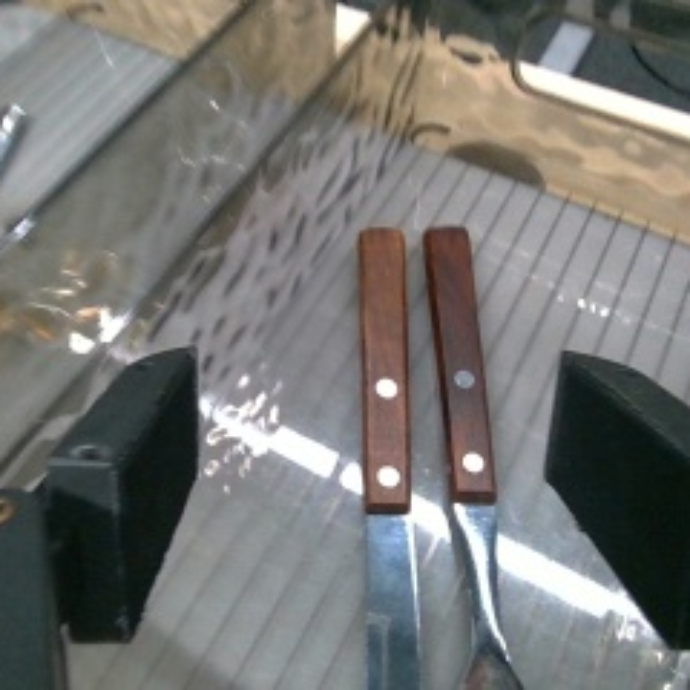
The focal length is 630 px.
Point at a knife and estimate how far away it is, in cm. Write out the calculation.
Position in the image: (392, 622)
Edges: (362, 459), (408, 458)
Size in the image = √((408 - 362)² + (459 - 458)²) = 46 px
Actual size ≈ 1.3 cm
Distance from the camera = focal length · actual size / size in the image = 630 · 1.3 / 46 = 17.8 cm
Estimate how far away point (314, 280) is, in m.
0.226
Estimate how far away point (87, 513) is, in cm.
6.8
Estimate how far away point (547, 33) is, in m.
0.214
